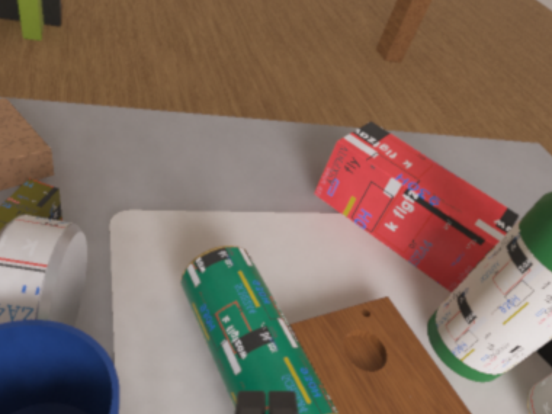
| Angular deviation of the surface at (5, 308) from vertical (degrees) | 42 |
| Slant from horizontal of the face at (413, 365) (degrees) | 0 |
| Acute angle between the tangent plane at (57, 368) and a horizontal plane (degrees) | 89 |
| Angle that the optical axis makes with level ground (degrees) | 40 |
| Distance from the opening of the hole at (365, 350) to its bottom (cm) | 0.8 |
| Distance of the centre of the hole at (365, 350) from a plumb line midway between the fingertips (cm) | 14.9 |
